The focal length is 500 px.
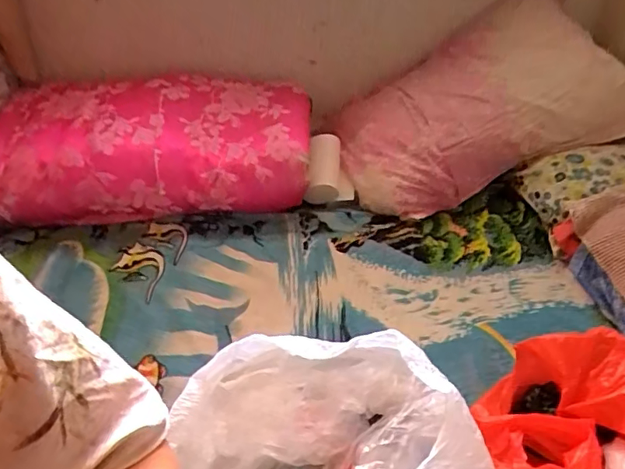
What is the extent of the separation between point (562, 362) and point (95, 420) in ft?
1.827

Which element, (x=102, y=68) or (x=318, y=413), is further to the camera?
(x=102, y=68)

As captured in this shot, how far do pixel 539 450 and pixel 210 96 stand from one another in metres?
0.806

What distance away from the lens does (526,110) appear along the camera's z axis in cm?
89.3

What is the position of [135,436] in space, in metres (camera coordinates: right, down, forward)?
(-0.117, 0.136, 0.350)

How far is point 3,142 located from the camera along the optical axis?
94.0 centimetres

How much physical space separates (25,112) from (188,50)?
35.1 centimetres

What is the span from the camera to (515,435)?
58.1cm

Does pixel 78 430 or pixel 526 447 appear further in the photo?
pixel 526 447

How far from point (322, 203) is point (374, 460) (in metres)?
0.607

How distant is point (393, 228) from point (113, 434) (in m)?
0.684

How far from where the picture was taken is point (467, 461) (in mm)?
437

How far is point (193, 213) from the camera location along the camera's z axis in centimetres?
92.5

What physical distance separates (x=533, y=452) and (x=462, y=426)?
0.216 metres

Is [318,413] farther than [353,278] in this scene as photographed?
No

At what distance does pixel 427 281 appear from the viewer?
848 millimetres

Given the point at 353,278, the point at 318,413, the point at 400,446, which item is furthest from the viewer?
the point at 353,278

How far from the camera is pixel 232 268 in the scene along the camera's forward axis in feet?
2.862

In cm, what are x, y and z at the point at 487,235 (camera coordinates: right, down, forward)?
(33.0, 0.1, 91.9)

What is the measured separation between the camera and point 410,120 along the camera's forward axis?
0.991 metres

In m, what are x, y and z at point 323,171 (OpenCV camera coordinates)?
(0.025, -0.127, 1.021)

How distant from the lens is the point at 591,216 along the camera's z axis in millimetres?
819

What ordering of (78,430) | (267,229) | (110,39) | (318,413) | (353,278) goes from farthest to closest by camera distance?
(110,39), (267,229), (353,278), (318,413), (78,430)
